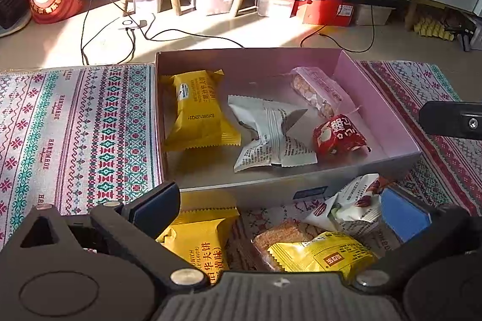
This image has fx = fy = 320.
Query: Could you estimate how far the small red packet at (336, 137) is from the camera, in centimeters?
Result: approx. 31.5 centimeters
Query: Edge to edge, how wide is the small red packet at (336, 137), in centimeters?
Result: approx. 4.8 centimeters
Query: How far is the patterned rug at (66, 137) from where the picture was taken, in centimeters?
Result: approx. 28.1 centimeters
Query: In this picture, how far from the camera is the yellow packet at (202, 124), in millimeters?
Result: approx. 285 millimeters
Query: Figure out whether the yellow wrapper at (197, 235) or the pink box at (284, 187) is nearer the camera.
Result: the yellow wrapper
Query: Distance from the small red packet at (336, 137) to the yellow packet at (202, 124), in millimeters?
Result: approx. 133 millimeters
